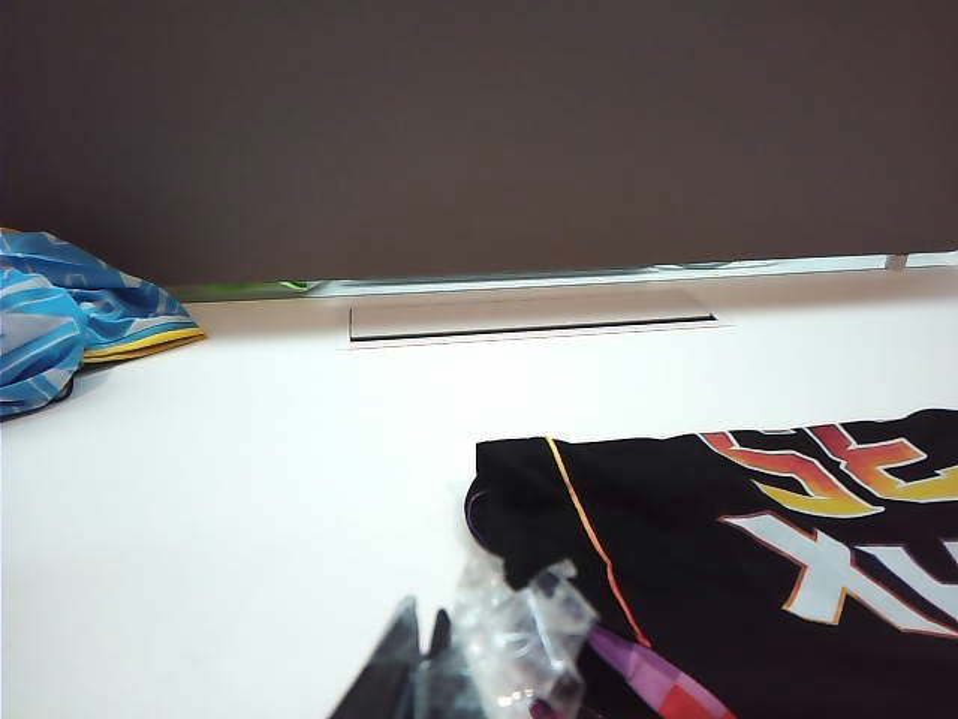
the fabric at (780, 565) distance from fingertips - 27.6 centimetres
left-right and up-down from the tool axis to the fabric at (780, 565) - right: 14.4 centimetres / down: 16.1 centimetres
